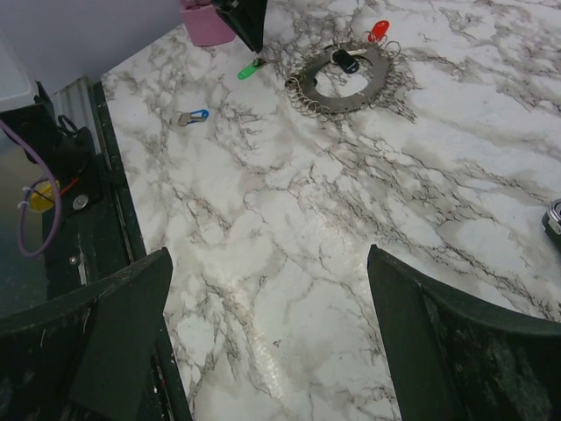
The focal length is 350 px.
Now find how far the surface at (494, 263) is from the surface at (450, 23).
Answer: My estimate is 35.8 centimetres.
Now find how far the surface at (493, 220) is from the surface at (27, 372).
Answer: My estimate is 37.0 centimetres.
Now find how far the surface at (484, 103) is from the surface at (528, 268).
Answer: My estimate is 20.3 centimetres.
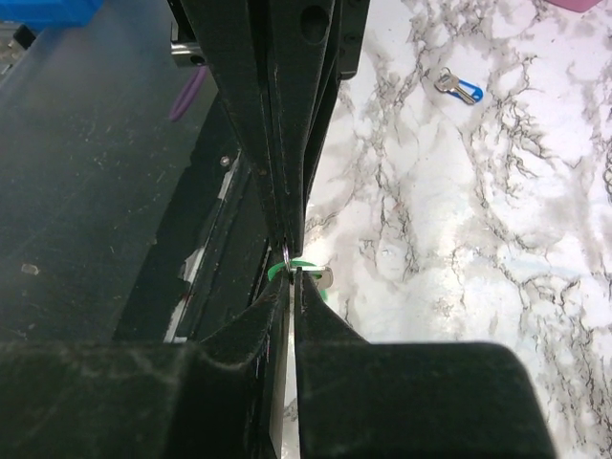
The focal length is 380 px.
Now find how far the surface at (272, 293) is from the surface at (90, 178).
Answer: My estimate is 43.6 centimetres.
Now find how far the surface at (292, 103) is from the surface at (115, 215).
Answer: My estimate is 37.8 centimetres.
Now find how far the surface at (177, 283) is from the surface at (71, 129).
Answer: My estimate is 30.4 centimetres.
